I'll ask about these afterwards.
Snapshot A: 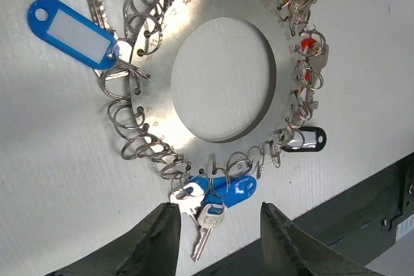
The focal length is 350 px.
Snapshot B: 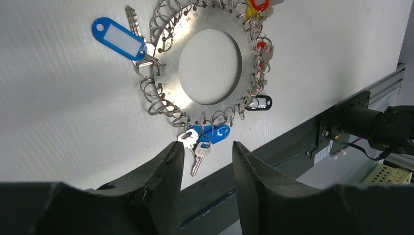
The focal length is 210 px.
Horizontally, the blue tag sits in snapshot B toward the left.
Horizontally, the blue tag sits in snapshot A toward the left.
